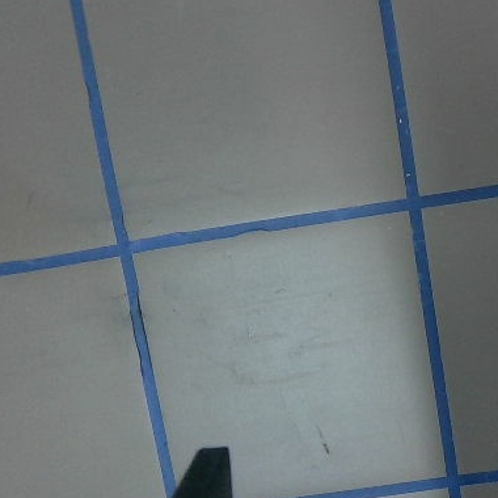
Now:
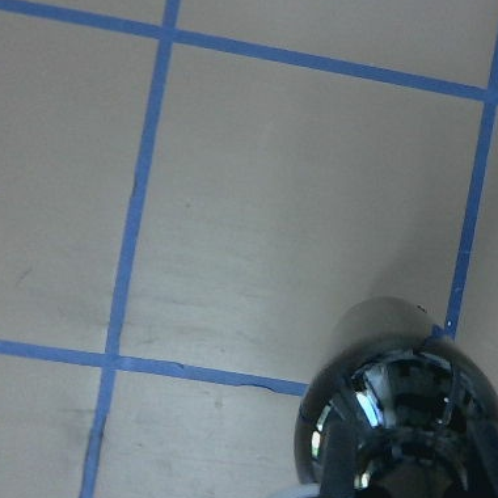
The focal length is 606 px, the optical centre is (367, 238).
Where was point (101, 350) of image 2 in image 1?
[113, 242]
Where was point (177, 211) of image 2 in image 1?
[132, 102]
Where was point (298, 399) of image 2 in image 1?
[292, 230]
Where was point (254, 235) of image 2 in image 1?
[203, 100]
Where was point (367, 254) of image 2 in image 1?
[307, 83]
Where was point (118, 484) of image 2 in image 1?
[168, 349]
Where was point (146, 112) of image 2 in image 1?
[74, 24]
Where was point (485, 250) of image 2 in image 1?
[412, 42]
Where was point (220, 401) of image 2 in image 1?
[227, 253]
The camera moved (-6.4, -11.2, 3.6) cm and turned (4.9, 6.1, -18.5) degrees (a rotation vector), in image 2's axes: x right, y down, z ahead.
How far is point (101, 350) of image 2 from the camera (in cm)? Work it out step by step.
Same point in image 1: (113, 242)
Lens distortion: small
Corrected for the turn = (113, 242) rotated by (-4.9, -6.1, 18.5) degrees = (39, 199)
Shift in y = 199 - 350 = -151 px
Pixels from centre = 199 - 238 = -39 px
Depth = (focal length × move down - pixels from centre × move ahead) / shift = (606 × (-11.2) - (-39) × 3.6) / (-151) = (-6787.2 - (-140.4)) / (-151) = -6646.8 / (-151) = 44.0 cm
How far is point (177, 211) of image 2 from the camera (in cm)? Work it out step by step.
Same point in image 1: (132, 102)
Lens distortion: small
Corrected for the turn = (132, 102) rotated by (-4.9, -6.1, 18.5) degrees = (111, 71)
Shift in y = 71 - 211 = -140 px
Pixels from centre = 71 - 238 = -167 px
Depth = (focal length × move down - pixels from centre × move ahead) / shift = (606 × (-11.2) - (-167) × 3.6) / (-140) = (-6787.2 - (-601.2)) / (-140) = -6186 / (-140) = 44.2 cm
